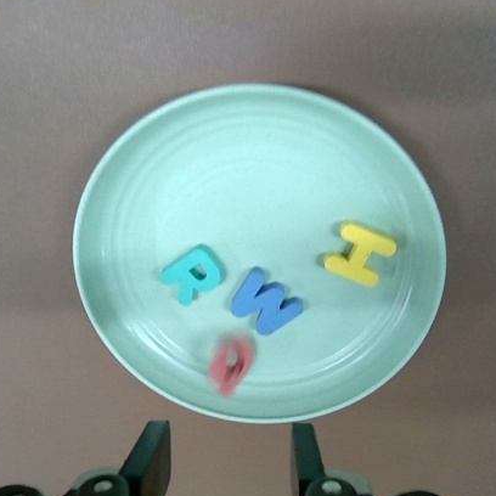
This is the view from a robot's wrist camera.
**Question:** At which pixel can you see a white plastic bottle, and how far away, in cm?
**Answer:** Not found.

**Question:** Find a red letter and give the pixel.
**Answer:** 232,365

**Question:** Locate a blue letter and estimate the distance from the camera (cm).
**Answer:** 265,302, 28.0 centimetres

